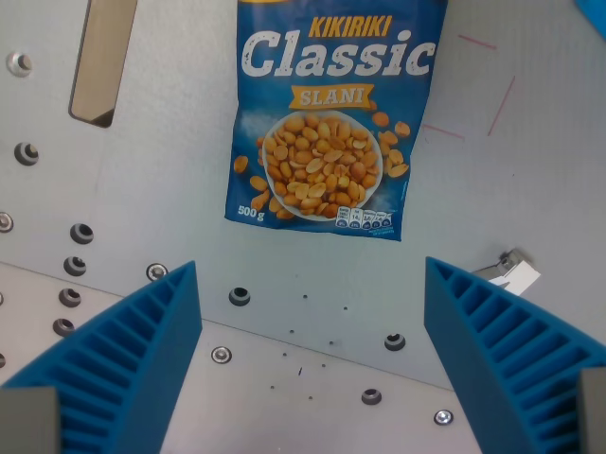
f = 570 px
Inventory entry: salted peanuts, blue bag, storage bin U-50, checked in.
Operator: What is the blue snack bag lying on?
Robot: a pale grey table surface
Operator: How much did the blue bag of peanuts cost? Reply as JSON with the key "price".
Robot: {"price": "can't tell from the photo"}
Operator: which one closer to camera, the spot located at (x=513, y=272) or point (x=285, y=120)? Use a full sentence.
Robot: In this photo, of the spot located at (x=513, y=272) and point (x=285, y=120), the one closer to the camera is point (x=285, y=120).
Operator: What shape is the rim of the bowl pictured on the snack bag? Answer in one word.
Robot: Round
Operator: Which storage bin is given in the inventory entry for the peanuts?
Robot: The storage bin given is U-50.
